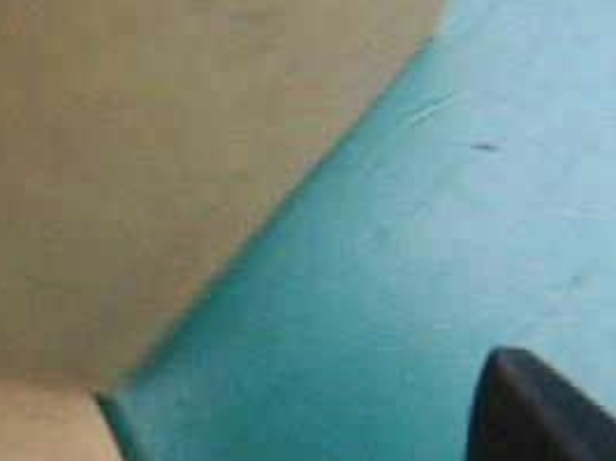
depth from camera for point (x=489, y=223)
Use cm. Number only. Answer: 23.4
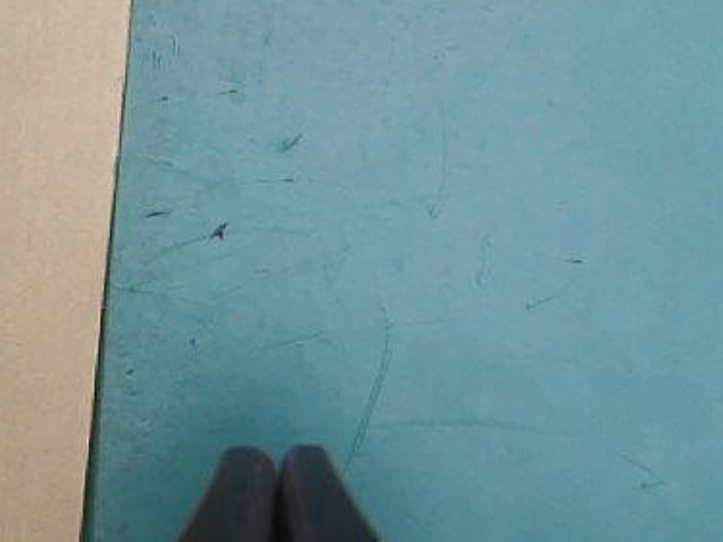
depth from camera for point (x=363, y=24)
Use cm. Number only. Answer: 28.0
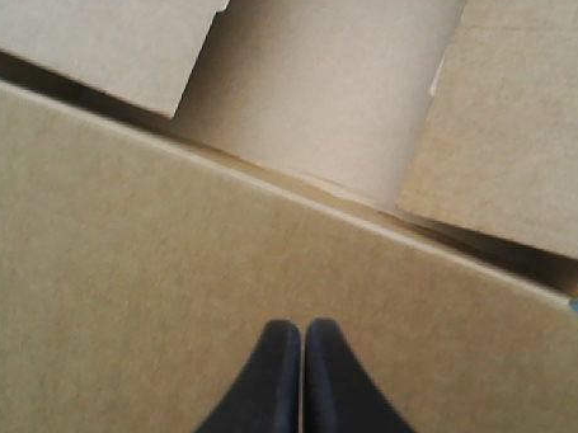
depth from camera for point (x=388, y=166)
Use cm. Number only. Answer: 34.4
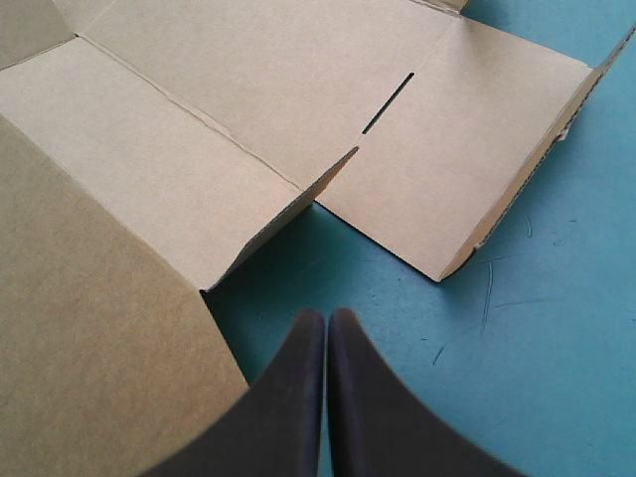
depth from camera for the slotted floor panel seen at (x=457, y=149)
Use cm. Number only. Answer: 33.2
